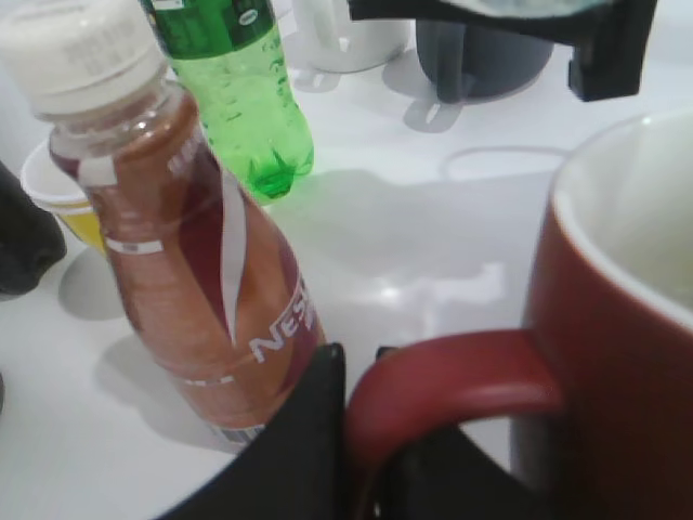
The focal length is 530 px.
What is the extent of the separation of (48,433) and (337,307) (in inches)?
5.35

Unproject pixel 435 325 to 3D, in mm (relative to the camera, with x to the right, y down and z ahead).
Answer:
(39, 37, 233)

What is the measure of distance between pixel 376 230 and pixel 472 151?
0.271ft

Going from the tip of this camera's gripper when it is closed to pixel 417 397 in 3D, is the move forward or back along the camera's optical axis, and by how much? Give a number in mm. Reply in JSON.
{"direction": "back", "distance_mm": 45}

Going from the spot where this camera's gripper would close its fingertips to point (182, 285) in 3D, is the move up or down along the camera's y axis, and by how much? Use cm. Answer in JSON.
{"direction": "up", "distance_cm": 2.0}

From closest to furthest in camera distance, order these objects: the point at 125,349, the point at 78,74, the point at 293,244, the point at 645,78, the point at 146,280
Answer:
the point at 78,74 → the point at 146,280 → the point at 125,349 → the point at 293,244 → the point at 645,78

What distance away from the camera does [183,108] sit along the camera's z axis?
0.440ft

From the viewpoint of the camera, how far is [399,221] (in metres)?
0.285

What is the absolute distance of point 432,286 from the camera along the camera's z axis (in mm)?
249

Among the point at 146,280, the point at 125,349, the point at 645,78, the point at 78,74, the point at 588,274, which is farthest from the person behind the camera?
the point at 645,78

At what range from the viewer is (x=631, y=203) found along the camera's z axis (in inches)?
4.11

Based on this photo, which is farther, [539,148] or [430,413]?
[539,148]

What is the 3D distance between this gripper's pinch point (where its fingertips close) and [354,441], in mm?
42

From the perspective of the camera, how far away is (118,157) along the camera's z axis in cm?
12.5

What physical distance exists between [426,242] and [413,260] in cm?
1.4

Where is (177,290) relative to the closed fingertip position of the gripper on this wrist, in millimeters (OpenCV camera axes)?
(-50, -18, 28)

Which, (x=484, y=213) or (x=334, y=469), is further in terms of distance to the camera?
(x=484, y=213)

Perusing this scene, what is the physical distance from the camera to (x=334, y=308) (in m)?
0.251

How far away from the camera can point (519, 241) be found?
0.848 feet

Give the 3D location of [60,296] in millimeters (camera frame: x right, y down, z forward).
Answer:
(-157, 30, 294)

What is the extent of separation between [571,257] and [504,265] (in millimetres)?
184

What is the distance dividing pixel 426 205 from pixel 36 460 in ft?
0.707

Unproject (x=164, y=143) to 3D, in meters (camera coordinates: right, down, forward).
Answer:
(-0.044, -0.024, 0.129)

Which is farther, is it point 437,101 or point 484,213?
point 437,101

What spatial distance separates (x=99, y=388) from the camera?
0.800 feet

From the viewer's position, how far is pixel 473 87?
347 millimetres
